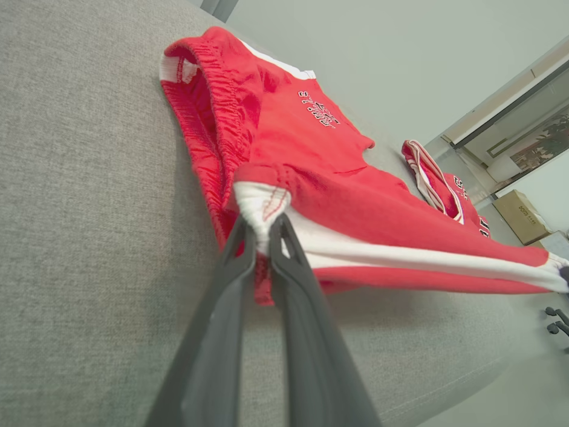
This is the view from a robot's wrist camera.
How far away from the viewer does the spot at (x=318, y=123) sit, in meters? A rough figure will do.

0.33

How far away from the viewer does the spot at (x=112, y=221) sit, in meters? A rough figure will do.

0.13

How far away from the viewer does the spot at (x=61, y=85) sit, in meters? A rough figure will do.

0.14

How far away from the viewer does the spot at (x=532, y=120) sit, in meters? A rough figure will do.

3.90

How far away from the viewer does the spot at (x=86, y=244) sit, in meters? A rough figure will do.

0.12

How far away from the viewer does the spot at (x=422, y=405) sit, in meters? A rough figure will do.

0.24

